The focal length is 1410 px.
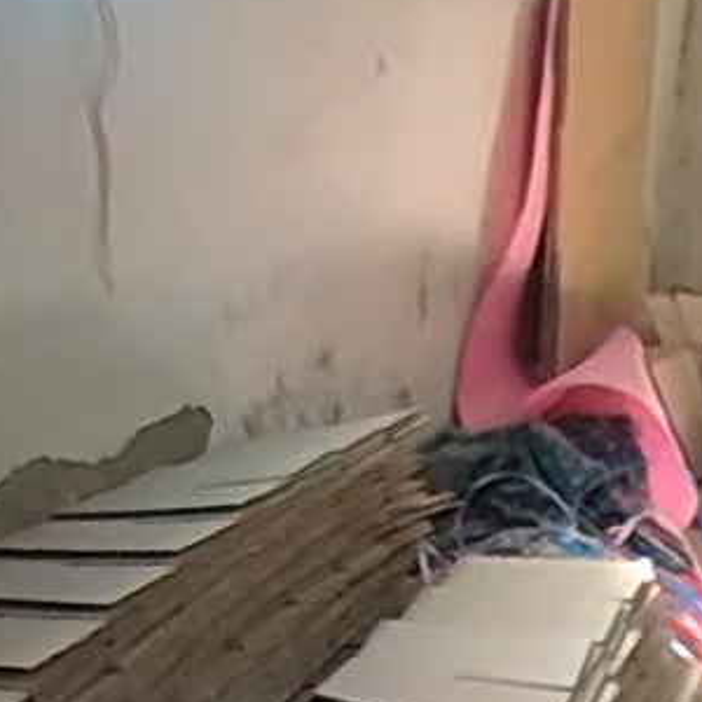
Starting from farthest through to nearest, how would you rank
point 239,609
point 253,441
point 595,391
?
point 595,391 > point 253,441 > point 239,609

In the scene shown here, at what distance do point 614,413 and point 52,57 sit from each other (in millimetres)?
1174

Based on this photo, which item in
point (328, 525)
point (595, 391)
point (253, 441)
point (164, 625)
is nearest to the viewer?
point (164, 625)

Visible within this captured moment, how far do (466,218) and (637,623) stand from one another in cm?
82.9

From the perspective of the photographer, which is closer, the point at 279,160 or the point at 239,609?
the point at 239,609

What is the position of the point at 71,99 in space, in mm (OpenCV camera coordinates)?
(-194, -174, 997)

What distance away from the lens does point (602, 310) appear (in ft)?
9.404

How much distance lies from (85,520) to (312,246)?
1.759 ft

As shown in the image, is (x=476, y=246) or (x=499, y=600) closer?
(x=499, y=600)

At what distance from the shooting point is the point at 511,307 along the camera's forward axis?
2.062 m

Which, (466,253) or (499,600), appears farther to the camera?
(466,253)

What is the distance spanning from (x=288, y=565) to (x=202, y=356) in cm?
27.2

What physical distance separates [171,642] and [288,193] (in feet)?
2.074

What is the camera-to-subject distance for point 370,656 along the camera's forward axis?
110.0 centimetres

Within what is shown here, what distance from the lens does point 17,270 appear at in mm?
1001

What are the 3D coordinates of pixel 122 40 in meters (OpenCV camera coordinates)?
(-0.163, -0.219, 1.028)

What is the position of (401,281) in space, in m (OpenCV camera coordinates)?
(0.060, -0.082, 1.737)

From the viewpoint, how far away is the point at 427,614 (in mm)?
1182

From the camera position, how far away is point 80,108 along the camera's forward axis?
3.269ft

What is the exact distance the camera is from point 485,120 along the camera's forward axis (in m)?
1.929

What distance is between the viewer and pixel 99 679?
81.6 centimetres

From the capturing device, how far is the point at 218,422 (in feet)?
4.287

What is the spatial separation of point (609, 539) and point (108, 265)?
2.742 ft
